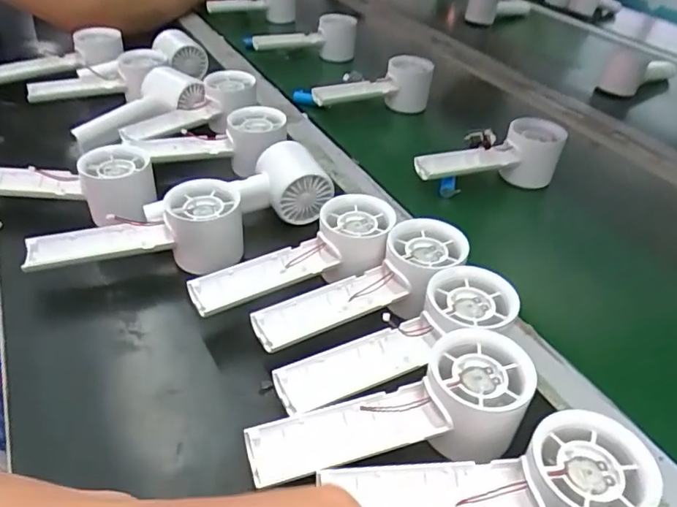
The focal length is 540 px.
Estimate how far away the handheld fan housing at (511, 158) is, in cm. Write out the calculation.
Endpoints: (413, 159), (555, 170)
Actual size ≈ 14.7 cm
Apparent size = √((555 - 413)² + (170 - 159)²) = 142 px
Depth = focal length × actual size / apparent size = 540 × 14.7 / 142 = 55.9 cm
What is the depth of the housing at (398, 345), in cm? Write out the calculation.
Endpoints: (274, 385), (513, 286)
Actual size ≈ 16.0 cm
Apparent size = √((513 - 274)² + (385 - 286)²) = 259 px
Depth = focal length × actual size / apparent size = 540 × 16.0 / 259 = 33.4 cm
